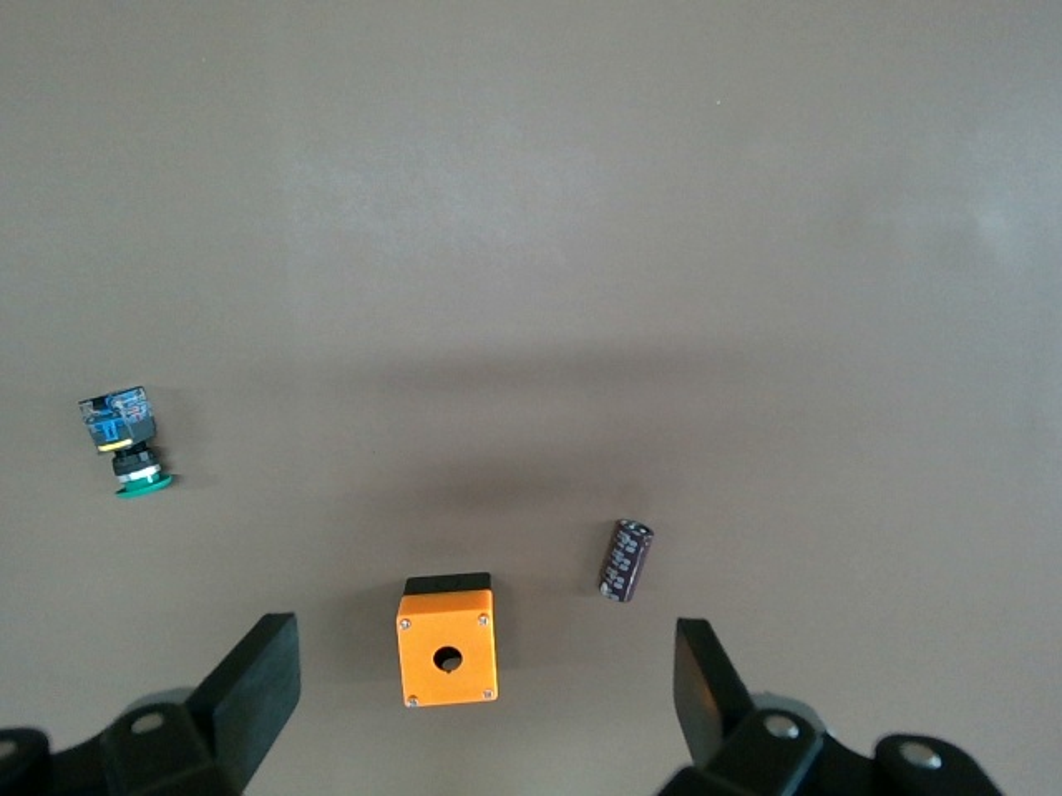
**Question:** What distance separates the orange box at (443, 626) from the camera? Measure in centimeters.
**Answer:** About 48.6 centimeters from the camera.

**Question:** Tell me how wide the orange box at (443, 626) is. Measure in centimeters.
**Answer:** About 7.2 centimeters.

